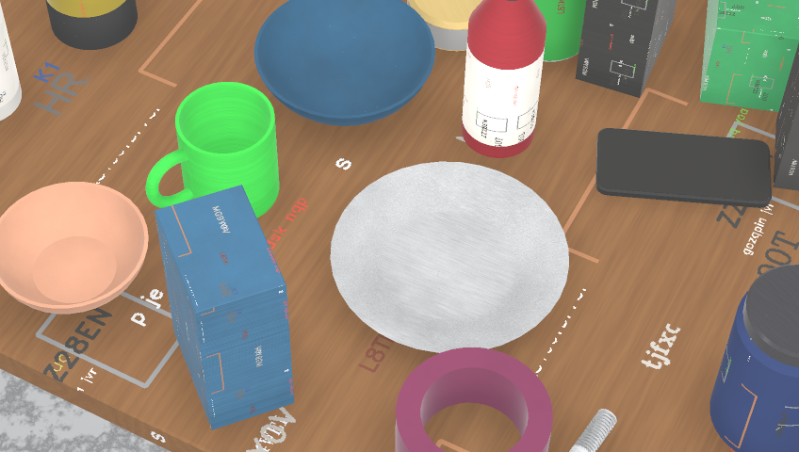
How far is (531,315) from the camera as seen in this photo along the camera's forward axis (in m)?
1.28

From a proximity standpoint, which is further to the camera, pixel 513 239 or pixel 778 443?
pixel 513 239

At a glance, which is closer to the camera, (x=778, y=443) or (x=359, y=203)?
(x=778, y=443)

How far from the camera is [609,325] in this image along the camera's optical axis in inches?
51.19

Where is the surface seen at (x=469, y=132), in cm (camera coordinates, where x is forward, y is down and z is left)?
(139.4, -7.7, -5.8)

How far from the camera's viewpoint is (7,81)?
54.93 inches

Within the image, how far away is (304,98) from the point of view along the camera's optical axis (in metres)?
1.43

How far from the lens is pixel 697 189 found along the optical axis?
1.37 metres

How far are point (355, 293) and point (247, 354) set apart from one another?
143 millimetres

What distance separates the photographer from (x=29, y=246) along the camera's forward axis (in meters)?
1.33

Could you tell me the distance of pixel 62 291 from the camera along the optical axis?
1.31 metres

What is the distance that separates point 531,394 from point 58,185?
1.346ft

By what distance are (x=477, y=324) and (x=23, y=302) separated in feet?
1.12

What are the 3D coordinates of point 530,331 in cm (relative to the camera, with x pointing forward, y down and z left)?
(129.6, 8.1, -10.1)

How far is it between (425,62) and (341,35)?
9.1cm

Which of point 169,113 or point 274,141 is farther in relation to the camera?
point 169,113

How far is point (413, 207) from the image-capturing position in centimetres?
135.8
